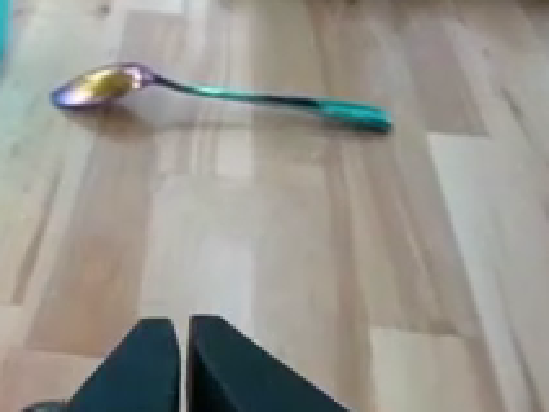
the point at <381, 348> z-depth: 323 mm
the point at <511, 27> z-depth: 560 mm
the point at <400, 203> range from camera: 397 mm
